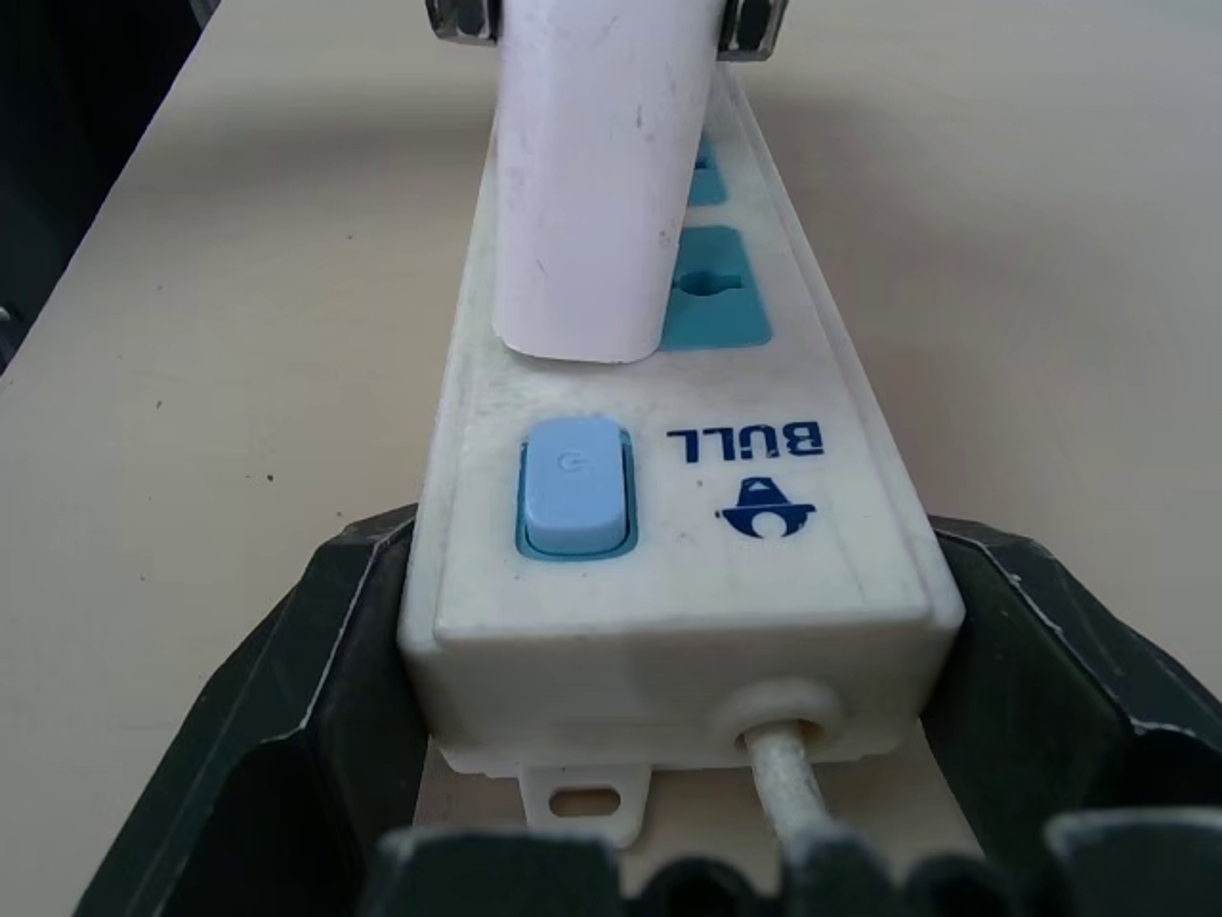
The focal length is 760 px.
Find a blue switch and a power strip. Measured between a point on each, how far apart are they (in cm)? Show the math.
Blue switch: at (575, 488), depth ≈ 7.9 cm
Power strip: at (676, 568), depth ≈ 7.5 cm
Gap in the image plane ≈ 1.3 cm
Depth gap = 7.9 − 7.5 = 0.4 cm
Total distance = √(gap in the image plane² + depth gap²) = √(1.3² + 0.4²) = 1.4 cm
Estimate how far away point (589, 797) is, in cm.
8.6
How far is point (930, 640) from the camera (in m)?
0.07
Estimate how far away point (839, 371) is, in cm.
9.3
